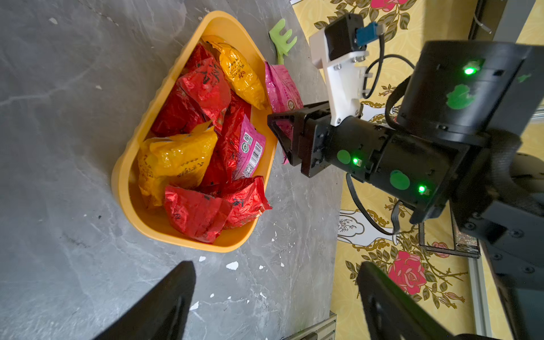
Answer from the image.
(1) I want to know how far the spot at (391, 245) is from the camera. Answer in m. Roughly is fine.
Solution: It's about 0.71 meters away.
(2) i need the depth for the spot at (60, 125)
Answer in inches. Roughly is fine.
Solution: 6 inches from the camera.
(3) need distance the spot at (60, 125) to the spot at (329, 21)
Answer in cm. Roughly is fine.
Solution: Estimated: 62 centimeters.
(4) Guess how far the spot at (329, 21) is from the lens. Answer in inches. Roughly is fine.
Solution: The depth is 21 inches.
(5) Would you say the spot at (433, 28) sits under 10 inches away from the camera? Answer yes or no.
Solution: No.
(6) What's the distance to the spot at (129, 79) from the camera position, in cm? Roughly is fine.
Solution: It's 20 centimeters away.
